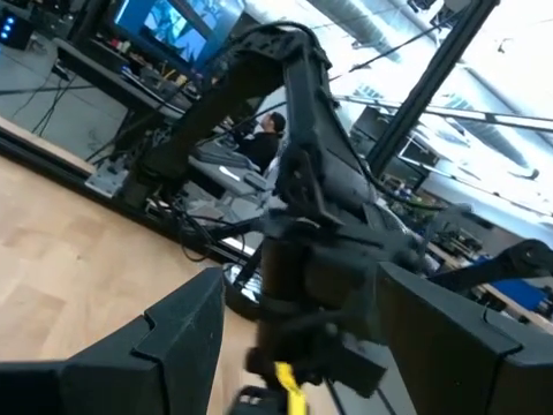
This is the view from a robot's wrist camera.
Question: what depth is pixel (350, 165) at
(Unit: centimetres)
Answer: 33.0

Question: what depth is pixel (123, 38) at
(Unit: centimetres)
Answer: 115.7

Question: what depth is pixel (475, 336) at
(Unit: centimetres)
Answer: 6.5

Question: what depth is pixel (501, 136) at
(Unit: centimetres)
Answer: 493.3

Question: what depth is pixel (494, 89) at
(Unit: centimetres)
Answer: 403.0

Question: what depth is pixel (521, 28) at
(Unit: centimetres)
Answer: 356.9

